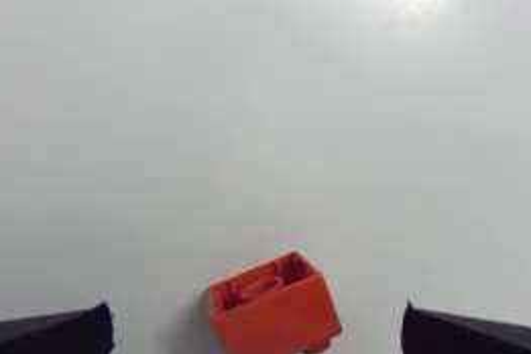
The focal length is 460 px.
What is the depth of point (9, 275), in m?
0.14
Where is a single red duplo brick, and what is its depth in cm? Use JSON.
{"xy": [275, 316], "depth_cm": 11.9}
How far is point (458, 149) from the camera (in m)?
0.15
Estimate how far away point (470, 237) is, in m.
0.16
